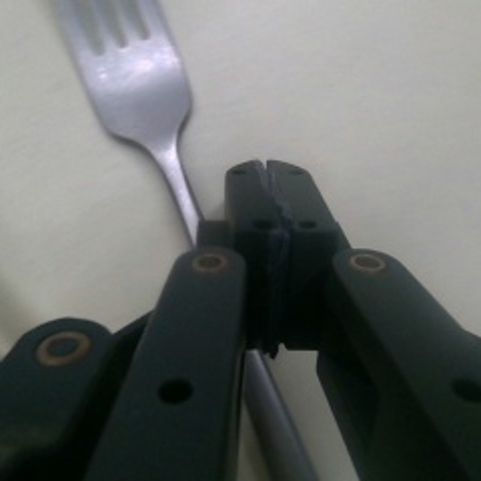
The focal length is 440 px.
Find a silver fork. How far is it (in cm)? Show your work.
Location: (137, 81)
Edge pixels: (107, 128), (190, 94)
Apparent span = sqrt((190 - 107)**2 + (128 - 94)**2) = 90 px
True span ~ 2.3 cm
Depth = focal length * true span / apparent span = 440 * 2.3 / 90 = 11.2 cm
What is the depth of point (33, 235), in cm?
10.6
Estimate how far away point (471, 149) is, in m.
0.119
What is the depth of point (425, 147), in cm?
11.8
